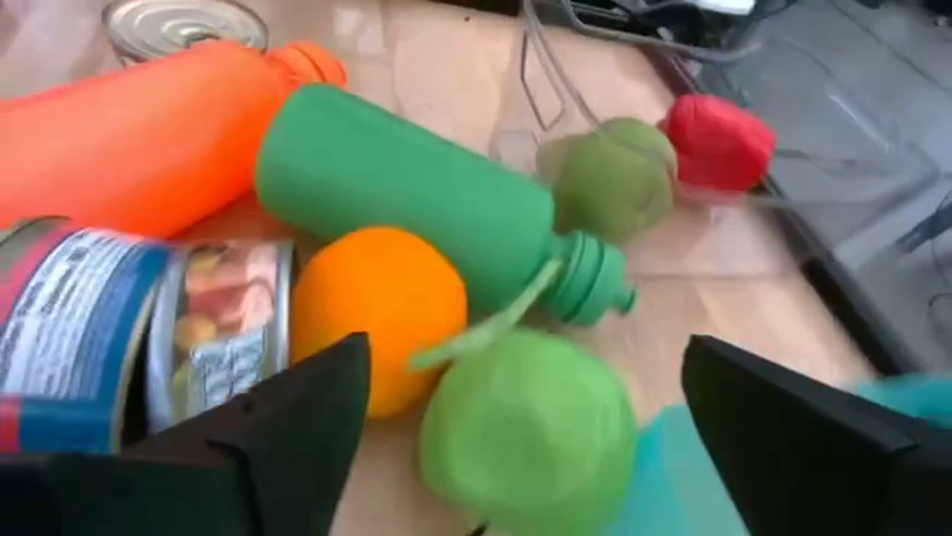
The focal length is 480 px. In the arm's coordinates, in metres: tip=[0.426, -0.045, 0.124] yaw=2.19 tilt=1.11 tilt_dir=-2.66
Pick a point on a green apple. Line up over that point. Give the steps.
Green apple: at (528, 432)
Where the gripper would land: (459, 456)
Offset right in the picture ≈ 0.020 m
Offset up in the picture ≈ 0.006 m
Picture right, in the arm's axes = (cos(yaw), sin(yaw)) = (cos(2.19), sin(2.19)) = (-0.580, 0.814)
Picture up, in the arm's axes = (-sin(yaw), cos(yaw)) = (-0.814, -0.580)
Move = offset right × picture right + offset up × picture up = 0.020 × (-0.580, 0.814) + 0.006 × (-0.814, -0.580) = (-0.016, 0.013) m
Goal = tip + move = (0.426, -0.045) + (-0.016, 0.013) = (0.410, -0.032) m
Distance to move = √((-0.016)² + 0.013²) = 0.021 m
Already lined up (within 0.02 m)? 0.021 ≥ 0.02, so no
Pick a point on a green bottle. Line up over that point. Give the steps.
Green bottle: at (415, 194)
Where the gripper would land: (459, 456)
Offset right in the picture ≈ -0.026 m
Offset up in the picture ≈ 0.091 m
Picture right, in the arm's axes = (cos(yaw), sin(yaw)) = (cos(2.19), sin(2.19)) = (-0.580, 0.814)
Picture up, in the arm's axes = (-sin(yaw), cos(yaw)) = (-0.814, -0.580)
Move = offset right × picture right + offset up × picture up = -0.026 × (-0.580, 0.814) + 0.091 × (-0.814, -0.580) = (-0.059, -0.074) m
Goal = tip + move = (0.426, -0.045) + (-0.059, -0.074) = (0.367, -0.119) m
Distance to move = √((-0.059)² + (-0.074)²) = 0.095 m
Already lined up (within 0.02 m)? 0.095 ≥ 0.02, so no
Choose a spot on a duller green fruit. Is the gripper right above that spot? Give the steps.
Duller green fruit: at (618, 177)
Where the gripper would land: (459, 456)
Offset right in the picture ≈ 0.078 m
Offset up in the picture ≈ 0.147 m
Picture right, in the arm's axes = (cos(yaw), sin(yaw)) = (cos(2.19), sin(2.19)) = (-0.580, 0.814)
Picture up, in the arm's axes = (-sin(yaw), cos(yaw)) = (-0.814, -0.580)
Move = offset right × picture right + offset up × picture up = 0.078 × (-0.580, 0.814) + 0.147 × (-0.814, -0.580) = (-0.165, -0.022) m
Goal = tip + move = (0.426, -0.045) + (-0.165, -0.022) = (0.261, -0.067) m
Distance to move = √((-0.165)² + (-0.022)²) = 0.166 m
Lined up (within 0.02 m)? 0.166 ≥ 0.02, so no
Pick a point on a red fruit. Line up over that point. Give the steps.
Red fruit: at (717, 139)
Where the gripper would land: (459, 456)
Offset right in the picture ≈ 0.177 m
Offset up in the picture ≈ 0.235 m
Picture right, in the arm's axes = (cos(yaw), sin(yaw)) = (cos(2.19), sin(2.19)) = (-0.580, 0.814)
Picture up, in the arm's axes = (-sin(yaw), cos(yaw)) = (-0.814, -0.580)
Move = offset right × picture right + offset up × picture up = 0.177 × (-0.580, 0.814) + 0.235 × (-0.814, -0.580) = (-0.294, 0.008) m
Goal = tip + move = (0.426, -0.045) + (-0.294, 0.008) = (0.132, -0.037) m
Distance to move = √((-0.294)² + 0.008²) = 0.294 m
Already lined up (within 0.02 m)? 0.294 ≥ 0.02, so no
